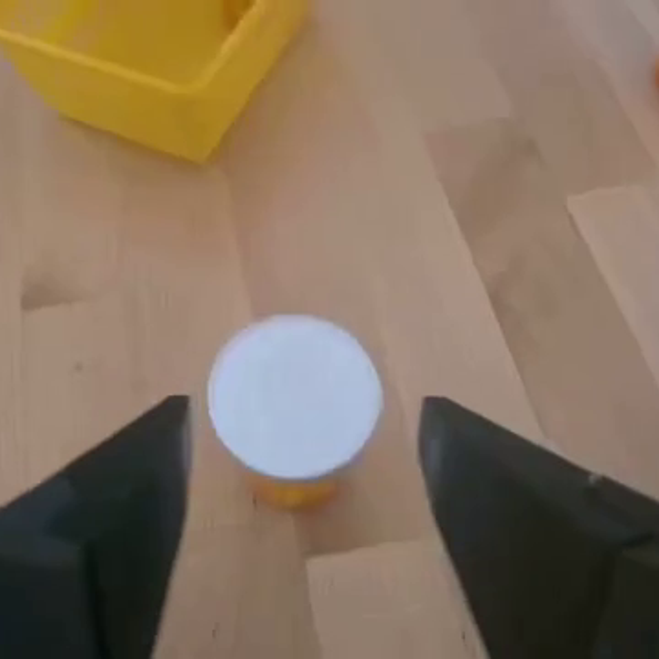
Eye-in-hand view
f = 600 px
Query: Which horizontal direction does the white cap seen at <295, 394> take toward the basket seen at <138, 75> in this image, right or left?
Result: left
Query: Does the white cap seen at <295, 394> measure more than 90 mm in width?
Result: no
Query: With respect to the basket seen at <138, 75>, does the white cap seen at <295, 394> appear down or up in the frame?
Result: down
